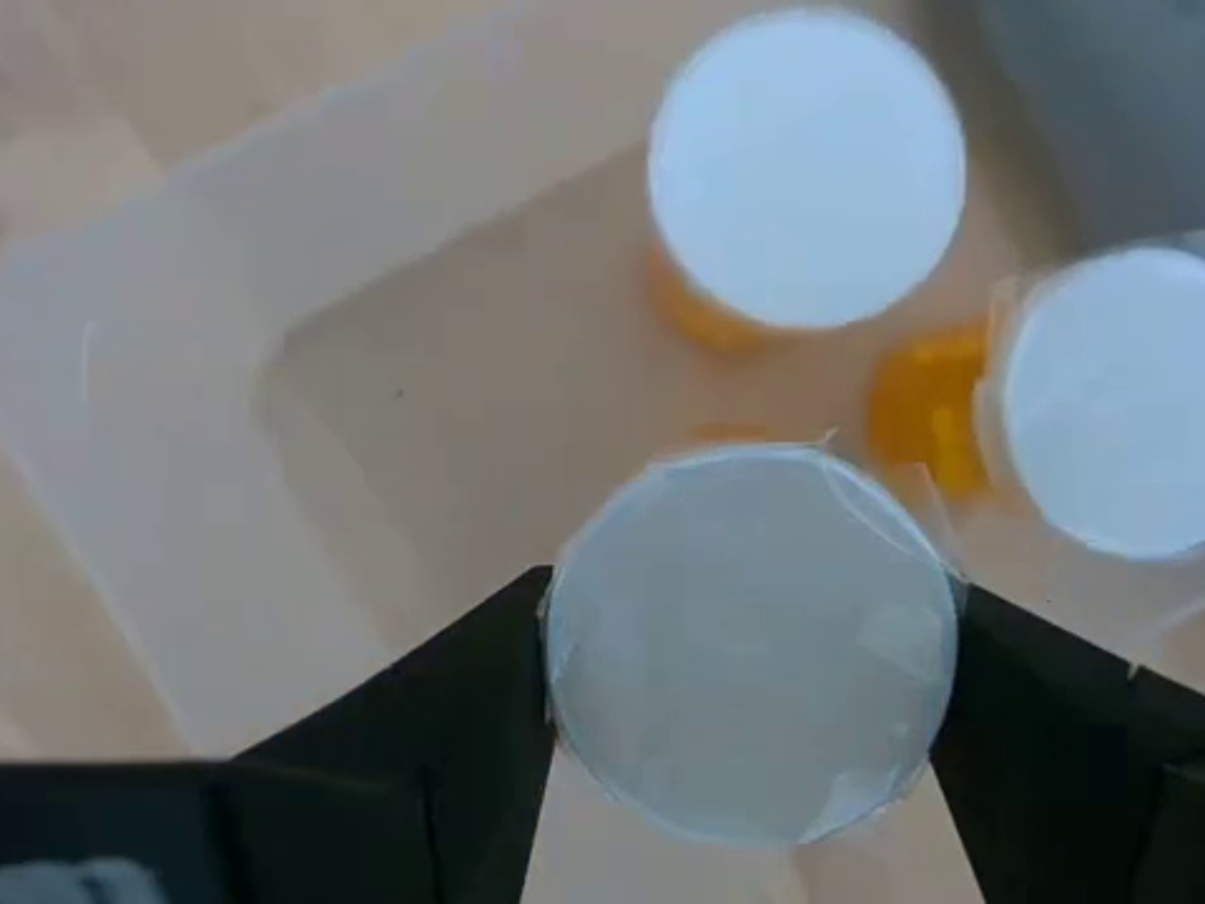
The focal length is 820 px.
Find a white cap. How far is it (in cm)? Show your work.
Pixel: (809, 129)
Opposite edges: (651, 168), (965, 168)
Apparent span = 965 - 651 = 314 px
Real span ~ 4.3 cm
Distance = focal length * real span / apparent span = 820 * 4.3 / 314 = 11.2 cm
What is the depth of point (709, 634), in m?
0.088
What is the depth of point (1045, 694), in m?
0.071
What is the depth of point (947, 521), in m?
0.183
